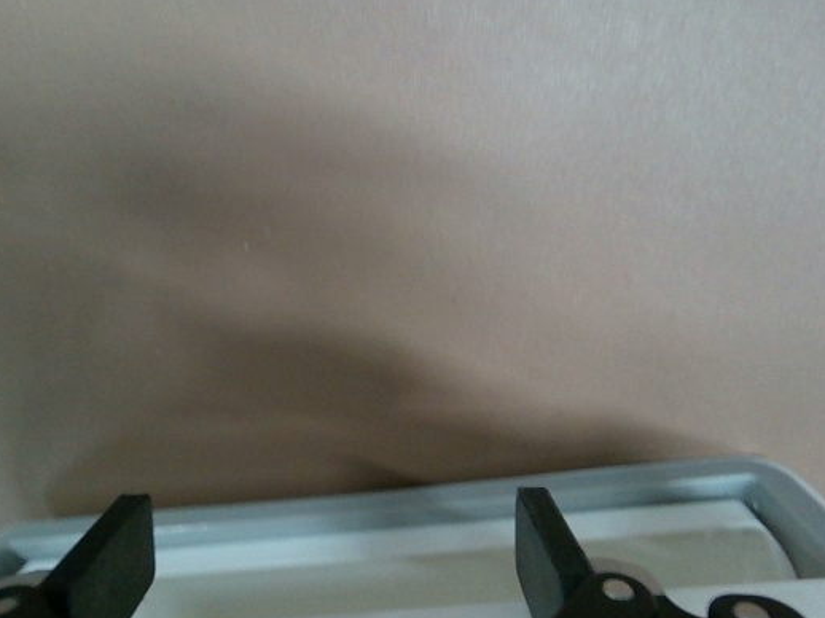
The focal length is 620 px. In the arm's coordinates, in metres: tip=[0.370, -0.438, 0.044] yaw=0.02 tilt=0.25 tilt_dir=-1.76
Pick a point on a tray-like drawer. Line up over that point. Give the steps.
Tray-like drawer: pixel (421, 516)
Where the gripper would land: (354, 404)
Offset right in the image ≈ 0.022 m
Offset up in the image ≈ -0.032 m
Image right, in the arm's axes = (cos(yaw), sin(yaw)) = (cos(0.02), sin(0.02)) = (1.000, 0.020)
Image up, in the arm's axes = (-sin(yaw), cos(yaw)) = (-0.020, 1.000)
Move = offset right · image right + offset up · image up = 0.022 · (1.000, 0.020) + (-0.032) · (-0.020, 1.000) = (0.023, -0.032) m
New position = tip + move = (0.370, -0.438) + (0.023, -0.032) = (0.393, -0.470) m
Distance to move = √(0.023² + (-0.032)²) = 0.039 m
Lined up to begin with (within 0.02 m)? 0.039 ≥ 0.02, so no
